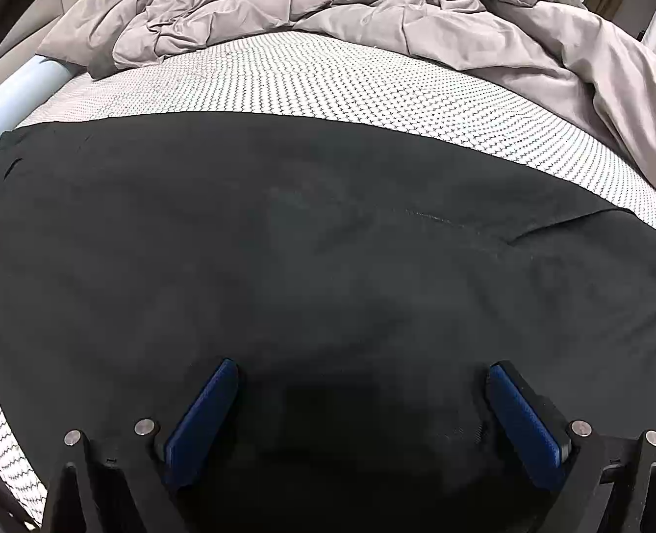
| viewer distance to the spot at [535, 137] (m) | 0.258 |
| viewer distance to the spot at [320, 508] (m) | 0.086 |
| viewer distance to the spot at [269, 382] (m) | 0.119 |
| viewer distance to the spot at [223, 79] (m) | 0.315 |
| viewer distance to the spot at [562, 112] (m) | 0.309 |
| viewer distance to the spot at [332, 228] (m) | 0.165 |
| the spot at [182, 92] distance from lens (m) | 0.295 |
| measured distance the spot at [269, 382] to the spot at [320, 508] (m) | 0.057 |
